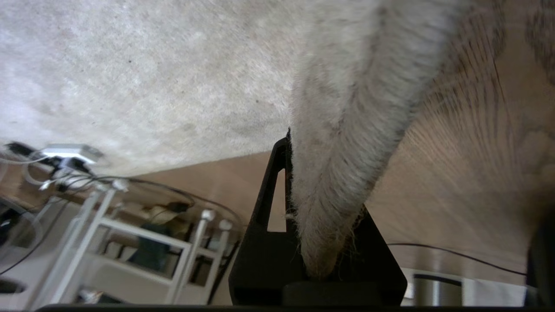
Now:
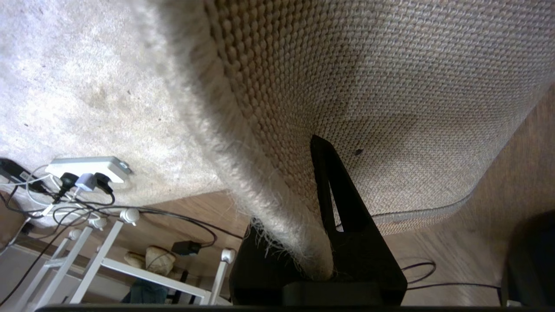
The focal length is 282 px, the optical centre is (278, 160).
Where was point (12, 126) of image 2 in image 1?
[7, 123]
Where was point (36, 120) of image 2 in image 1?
[18, 119]
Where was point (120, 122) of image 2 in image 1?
[71, 123]
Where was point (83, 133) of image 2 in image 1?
[53, 129]
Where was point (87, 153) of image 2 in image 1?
[66, 141]
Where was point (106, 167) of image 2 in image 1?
[78, 153]
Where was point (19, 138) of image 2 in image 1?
[16, 130]
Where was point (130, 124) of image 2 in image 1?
[78, 124]
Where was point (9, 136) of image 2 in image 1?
[10, 128]
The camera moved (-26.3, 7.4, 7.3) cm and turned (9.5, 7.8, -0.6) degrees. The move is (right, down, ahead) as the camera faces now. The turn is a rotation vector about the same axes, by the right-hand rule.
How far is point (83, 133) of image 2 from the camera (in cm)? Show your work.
In image 1: (53, 129)
Lens distortion: small
Without the rotation = (53, 129) rotated by (-9.5, -7.8, 0.6) degrees = (-16, 172)
Shift in x = -16 - 83 = -99 px
Pixels from centre = -16 - 278 = -294 px
Depth = (focal length · move right - pixels from centre · move ahead) / shift = (282 · (-26.3) - (-294) · 7.3) / (-99) = (-7416.6 - (-2146.2)) / (-99) = -5270.4 / (-99) = 53.2 cm
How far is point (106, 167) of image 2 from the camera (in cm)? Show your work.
In image 1: (78, 153)
Lens distortion: small
Without the rotation = (78, 153) rotated by (-9.5, -7.8, 0.6) degrees = (11, 199)
Shift in x = 11 - 106 = -95 px
Pixels from centre = 11 - 278 = -267 px
Depth = (focal length · move right - pixels from centre · move ahead) / shift = (282 · (-26.3) - (-267) · 7.3) / (-95) = (-7416.6 - (-1949.1)) / (-95) = -5467.5 / (-95) = 57.6 cm
